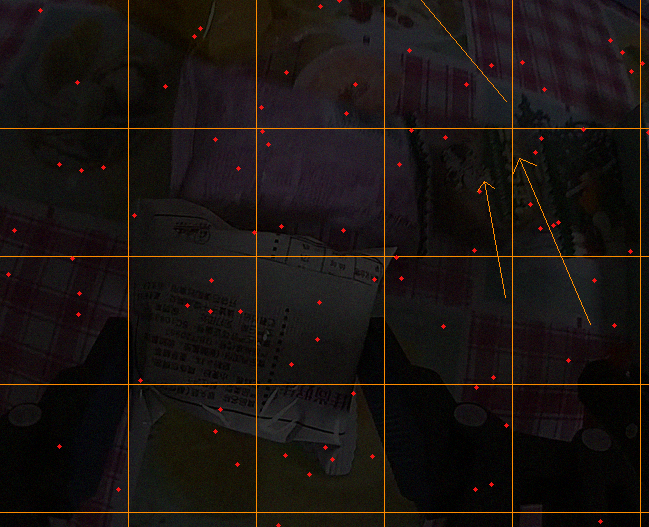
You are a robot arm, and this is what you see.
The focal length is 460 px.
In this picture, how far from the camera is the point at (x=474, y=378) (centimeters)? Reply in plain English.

It's 18.3 cm away.

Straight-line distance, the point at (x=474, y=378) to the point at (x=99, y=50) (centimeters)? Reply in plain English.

I get 23.8 cm.

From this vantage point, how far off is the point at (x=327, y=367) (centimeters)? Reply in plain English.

11.2 cm or so.

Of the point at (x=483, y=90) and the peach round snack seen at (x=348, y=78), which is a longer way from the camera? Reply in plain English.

The farther one is the point at (x=483, y=90).

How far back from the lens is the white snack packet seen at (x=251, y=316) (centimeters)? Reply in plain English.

Its depth is about 10.9 cm.

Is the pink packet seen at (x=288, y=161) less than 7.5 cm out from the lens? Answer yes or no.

no

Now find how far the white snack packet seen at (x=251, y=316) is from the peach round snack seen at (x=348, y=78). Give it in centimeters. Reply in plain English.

Roughly 11.2 cm.

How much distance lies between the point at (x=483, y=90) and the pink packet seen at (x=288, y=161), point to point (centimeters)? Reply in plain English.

That's roughly 14.0 cm.

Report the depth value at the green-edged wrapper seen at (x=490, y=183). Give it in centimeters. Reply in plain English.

The camera is 18.4 cm from the green-edged wrapper seen at (x=490, y=183).

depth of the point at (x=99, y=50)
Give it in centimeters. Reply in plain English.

The point at (x=99, y=50) sits about 19.5 cm away.

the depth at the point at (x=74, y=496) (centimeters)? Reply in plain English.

The camera is 6.3 cm from the point at (x=74, y=496).

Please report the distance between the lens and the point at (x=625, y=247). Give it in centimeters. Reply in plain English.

21.3 cm.

